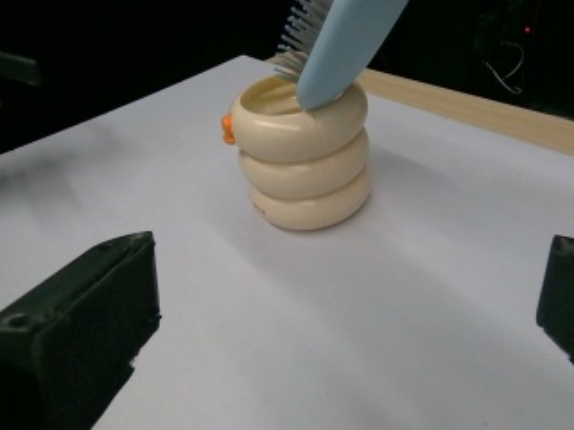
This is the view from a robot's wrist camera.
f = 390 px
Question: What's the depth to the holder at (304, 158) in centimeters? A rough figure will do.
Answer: 26

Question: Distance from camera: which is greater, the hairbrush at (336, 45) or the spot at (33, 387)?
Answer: hairbrush at (336, 45)

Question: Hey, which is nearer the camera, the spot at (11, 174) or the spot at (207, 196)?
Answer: spot at (207, 196)

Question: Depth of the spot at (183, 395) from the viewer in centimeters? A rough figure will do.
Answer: 23

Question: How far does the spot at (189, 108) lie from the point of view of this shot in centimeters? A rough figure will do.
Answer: 54

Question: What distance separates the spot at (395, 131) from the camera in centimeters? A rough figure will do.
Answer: 40

